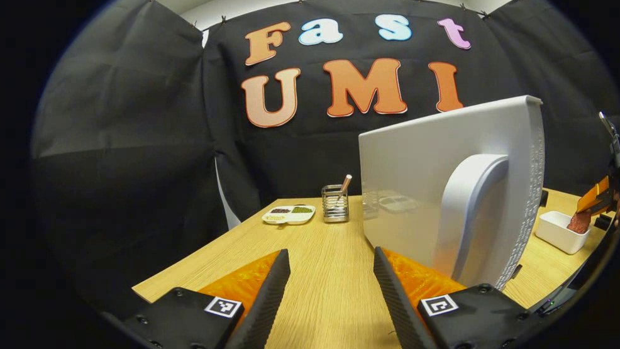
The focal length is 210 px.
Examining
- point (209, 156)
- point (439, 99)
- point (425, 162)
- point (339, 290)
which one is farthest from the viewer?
point (209, 156)

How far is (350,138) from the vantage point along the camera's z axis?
0.862 metres

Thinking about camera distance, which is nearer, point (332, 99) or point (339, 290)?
point (339, 290)

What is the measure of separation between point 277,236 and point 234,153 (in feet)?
2.189

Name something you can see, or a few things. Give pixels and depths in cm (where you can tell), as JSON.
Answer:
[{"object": "microwave door", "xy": [447, 189]}, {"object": "wooden table", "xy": [328, 314], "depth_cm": 21.1}, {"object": "white dish", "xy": [561, 231]}]

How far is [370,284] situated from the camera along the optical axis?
270 mm

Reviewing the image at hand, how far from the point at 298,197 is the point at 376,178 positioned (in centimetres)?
66.2

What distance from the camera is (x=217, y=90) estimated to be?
3.034 feet

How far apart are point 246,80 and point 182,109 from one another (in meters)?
0.363

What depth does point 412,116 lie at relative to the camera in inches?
30.47

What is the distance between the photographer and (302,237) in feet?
1.660

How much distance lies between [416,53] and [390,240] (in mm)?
978

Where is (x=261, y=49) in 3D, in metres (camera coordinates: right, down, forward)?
(-0.275, -0.739, 0.852)

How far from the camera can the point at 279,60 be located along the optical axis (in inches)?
33.29

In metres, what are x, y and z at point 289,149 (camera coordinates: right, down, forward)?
(-0.097, -0.129, 0.931)

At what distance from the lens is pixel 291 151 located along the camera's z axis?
931 mm

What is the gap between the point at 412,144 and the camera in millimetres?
225

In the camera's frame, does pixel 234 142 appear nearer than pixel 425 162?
No
